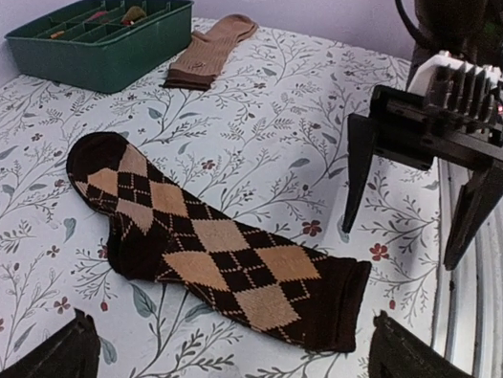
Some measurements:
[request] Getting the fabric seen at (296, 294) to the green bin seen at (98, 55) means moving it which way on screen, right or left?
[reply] left
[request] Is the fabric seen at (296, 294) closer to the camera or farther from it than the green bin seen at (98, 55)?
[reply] closer
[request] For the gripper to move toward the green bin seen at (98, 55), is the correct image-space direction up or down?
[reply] up
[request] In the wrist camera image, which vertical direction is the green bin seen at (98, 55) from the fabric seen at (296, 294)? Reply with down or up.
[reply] up
